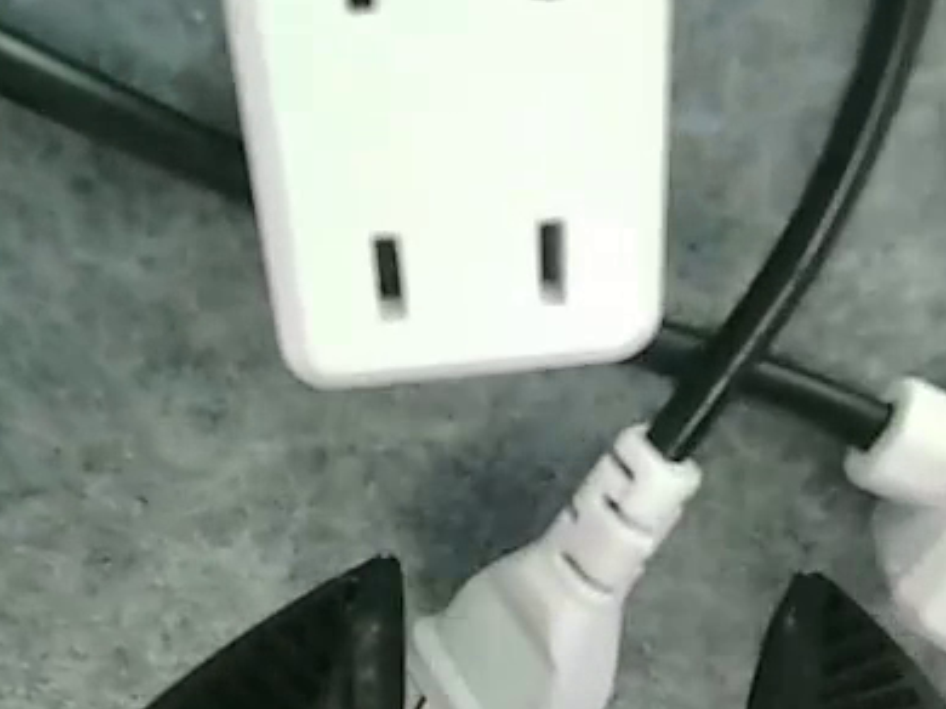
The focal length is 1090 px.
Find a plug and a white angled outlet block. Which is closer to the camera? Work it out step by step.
Plug: pixel (513, 666), depth ≈ 11.5 cm
White angled outlet block: pixel (449, 10), depth ≈ 7.2 cm
Depths: 7.2 < 11.5
Closer to the camera: white angled outlet block
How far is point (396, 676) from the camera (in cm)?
12.2
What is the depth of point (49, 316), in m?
0.112
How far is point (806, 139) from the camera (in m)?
0.097
